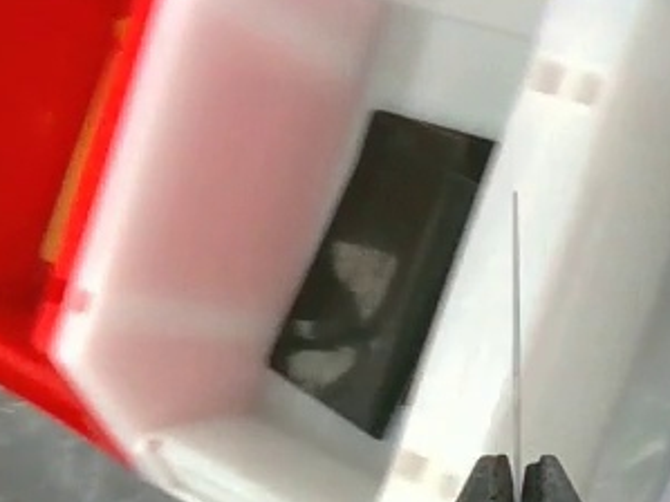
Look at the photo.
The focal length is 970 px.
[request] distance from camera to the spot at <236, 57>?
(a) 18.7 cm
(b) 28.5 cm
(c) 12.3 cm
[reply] (b)
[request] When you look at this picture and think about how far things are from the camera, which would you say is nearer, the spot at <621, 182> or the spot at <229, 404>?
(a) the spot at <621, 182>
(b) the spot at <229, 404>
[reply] (a)
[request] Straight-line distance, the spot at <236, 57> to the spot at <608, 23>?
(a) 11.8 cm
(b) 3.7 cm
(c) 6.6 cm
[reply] (a)
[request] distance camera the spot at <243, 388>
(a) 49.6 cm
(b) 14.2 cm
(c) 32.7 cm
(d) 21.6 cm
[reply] (c)
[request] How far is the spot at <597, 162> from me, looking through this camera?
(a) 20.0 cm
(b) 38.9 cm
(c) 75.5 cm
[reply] (a)
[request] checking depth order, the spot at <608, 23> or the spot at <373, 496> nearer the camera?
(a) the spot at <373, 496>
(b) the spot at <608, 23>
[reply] (b)
